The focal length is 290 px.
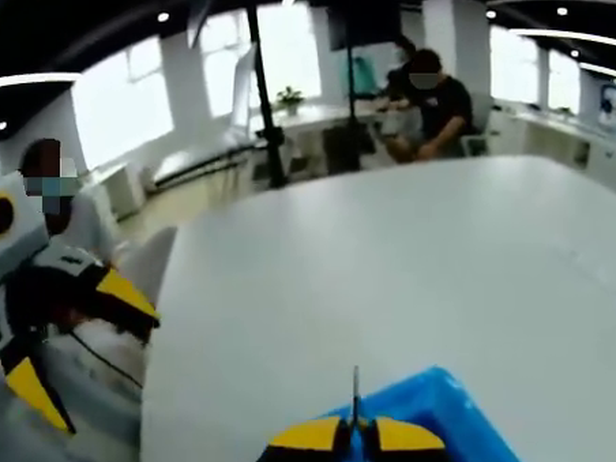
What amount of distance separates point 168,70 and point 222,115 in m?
1.13

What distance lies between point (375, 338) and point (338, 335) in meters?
0.04

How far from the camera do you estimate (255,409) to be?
0.21 meters

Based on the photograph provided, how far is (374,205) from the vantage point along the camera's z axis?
52.1 cm

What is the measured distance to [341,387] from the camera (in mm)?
215

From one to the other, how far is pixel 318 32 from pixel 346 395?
4344 millimetres

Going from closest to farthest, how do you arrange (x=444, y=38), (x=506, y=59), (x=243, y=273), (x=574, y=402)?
(x=574, y=402), (x=243, y=273), (x=444, y=38), (x=506, y=59)

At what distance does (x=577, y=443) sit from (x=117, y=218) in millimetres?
4537

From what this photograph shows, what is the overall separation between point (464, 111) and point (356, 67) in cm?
75.6

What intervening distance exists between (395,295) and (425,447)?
0.25m

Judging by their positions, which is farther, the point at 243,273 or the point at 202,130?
the point at 202,130

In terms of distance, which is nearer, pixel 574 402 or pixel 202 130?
pixel 574 402

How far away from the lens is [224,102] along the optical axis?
3658 mm

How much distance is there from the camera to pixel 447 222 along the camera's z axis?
1.402ft

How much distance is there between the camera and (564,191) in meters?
0.51

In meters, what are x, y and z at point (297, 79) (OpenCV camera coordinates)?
(-0.216, -2.129, 3.672)

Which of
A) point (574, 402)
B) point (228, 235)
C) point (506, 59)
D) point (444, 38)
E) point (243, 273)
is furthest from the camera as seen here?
point (506, 59)

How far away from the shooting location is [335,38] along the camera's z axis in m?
1.57

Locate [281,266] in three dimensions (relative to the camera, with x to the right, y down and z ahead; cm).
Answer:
(-3.7, 4.8, 39.2)

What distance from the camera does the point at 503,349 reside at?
208mm

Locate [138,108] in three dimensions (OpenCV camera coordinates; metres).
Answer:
(-2.480, -1.834, 3.383)

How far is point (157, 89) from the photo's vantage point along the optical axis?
10.960ft

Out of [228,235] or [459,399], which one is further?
[228,235]
